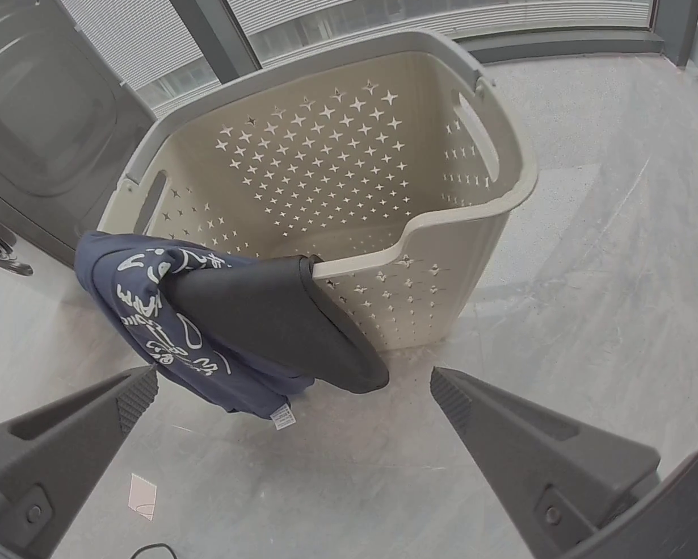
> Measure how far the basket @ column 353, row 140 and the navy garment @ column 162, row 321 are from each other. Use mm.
327 mm
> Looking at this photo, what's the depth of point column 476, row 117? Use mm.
222 mm
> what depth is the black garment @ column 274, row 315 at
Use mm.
221 mm
